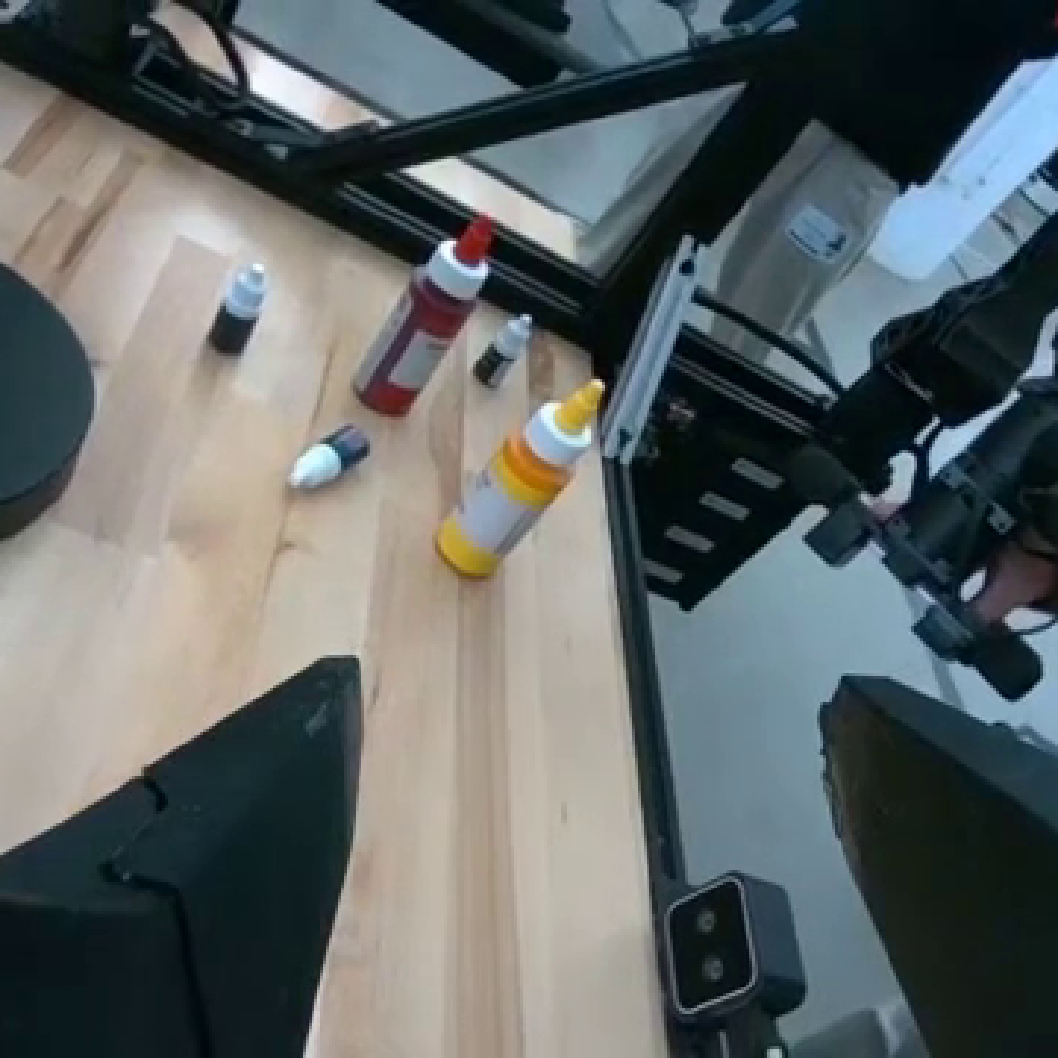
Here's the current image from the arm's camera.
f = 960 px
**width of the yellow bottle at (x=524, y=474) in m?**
0.033 m or so.

